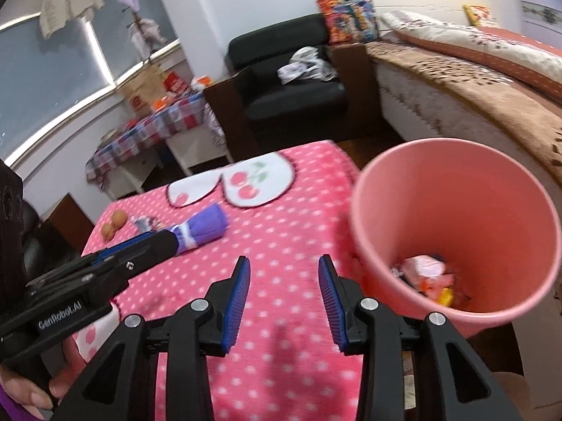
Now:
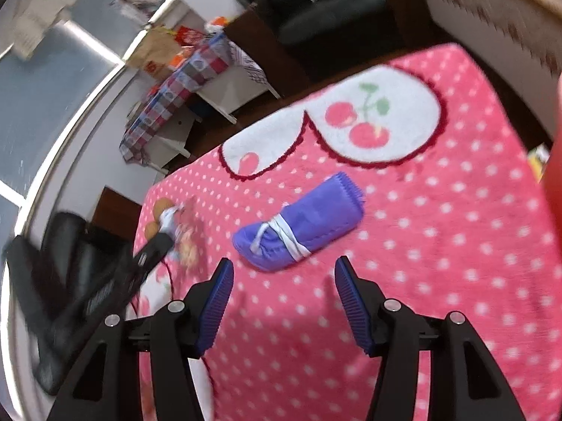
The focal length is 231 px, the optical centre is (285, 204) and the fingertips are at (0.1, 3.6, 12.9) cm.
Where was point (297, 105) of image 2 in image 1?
[218, 169]
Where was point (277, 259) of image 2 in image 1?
[179, 245]
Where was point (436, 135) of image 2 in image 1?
[283, 194]
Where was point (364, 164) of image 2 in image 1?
[239, 207]
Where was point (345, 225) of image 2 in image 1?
[214, 231]
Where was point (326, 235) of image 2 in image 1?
[204, 235]
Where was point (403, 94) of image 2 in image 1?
[276, 170]
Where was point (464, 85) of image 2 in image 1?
[313, 166]
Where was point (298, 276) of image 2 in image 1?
[188, 258]
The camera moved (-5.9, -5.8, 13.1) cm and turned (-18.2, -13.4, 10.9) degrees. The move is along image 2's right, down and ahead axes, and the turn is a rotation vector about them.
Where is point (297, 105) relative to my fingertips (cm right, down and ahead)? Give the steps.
Match in image 1: (218, 169)
Lens distortion: too large to triangulate
Depth by eye ~ 22.7 cm
Right of the camera ~ 1.2 cm
Down from the camera ~ -10.4 cm
From the fingertips = (right, down, depth) - fingertips = (1.2, -10.4, 22.7) - (0.1, 3.6, 12.9) = (1.1, -14.0, 9.8) cm
Between the fingers? no
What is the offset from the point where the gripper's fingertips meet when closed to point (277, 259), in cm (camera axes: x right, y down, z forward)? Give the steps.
Match in image 1: (179, 245)
Lens distortion: too large to triangulate
Depth by eye ~ 16.0 cm
Right of the camera = (x - centre x) * depth / focal length = (277 - 285) * 16.0 / 231 = -0.6 cm
Down from the camera = (y - centre y) * depth / focal length = (259 - 204) * 16.0 / 231 = 3.8 cm
From the fingertips = (right, down, depth) - fingertips = (-0.6, 3.8, 16.0) - (0.1, 3.6, 12.9) = (-0.7, 0.2, 3.1) cm
Between the fingers? no
